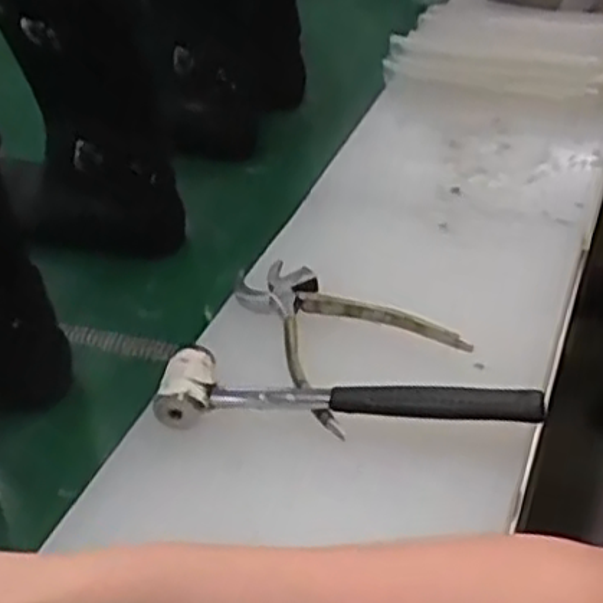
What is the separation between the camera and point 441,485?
0.546 m

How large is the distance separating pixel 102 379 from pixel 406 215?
280 millimetres

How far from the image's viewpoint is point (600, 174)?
0.779 m

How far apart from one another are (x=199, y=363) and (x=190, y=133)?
0.478 meters

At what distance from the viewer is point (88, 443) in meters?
0.694

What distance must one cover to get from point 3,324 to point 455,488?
327 mm

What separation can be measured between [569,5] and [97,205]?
0.474 meters

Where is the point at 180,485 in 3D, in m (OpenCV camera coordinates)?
(-0.077, 0.117, 0.567)

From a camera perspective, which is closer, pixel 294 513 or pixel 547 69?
pixel 294 513

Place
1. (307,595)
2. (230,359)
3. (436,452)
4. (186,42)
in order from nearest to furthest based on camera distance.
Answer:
(307,595) → (436,452) → (230,359) → (186,42)

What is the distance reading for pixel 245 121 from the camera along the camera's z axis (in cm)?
97.9

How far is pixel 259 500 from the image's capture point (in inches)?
22.31

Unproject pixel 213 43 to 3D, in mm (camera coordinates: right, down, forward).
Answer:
(-88, -258, 909)

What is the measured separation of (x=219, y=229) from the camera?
1.018m

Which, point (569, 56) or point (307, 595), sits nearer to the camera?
point (307, 595)

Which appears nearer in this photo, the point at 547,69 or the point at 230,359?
the point at 230,359

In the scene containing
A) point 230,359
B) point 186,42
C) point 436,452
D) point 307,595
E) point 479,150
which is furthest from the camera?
point 186,42

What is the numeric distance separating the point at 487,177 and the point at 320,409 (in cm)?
31.8

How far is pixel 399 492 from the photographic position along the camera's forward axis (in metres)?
0.554

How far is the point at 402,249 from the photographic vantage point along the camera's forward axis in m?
0.779

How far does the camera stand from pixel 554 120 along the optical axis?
811 mm

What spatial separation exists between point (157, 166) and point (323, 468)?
0.345 metres

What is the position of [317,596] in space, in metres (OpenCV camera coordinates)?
(0.005, 0.103, 0.308)
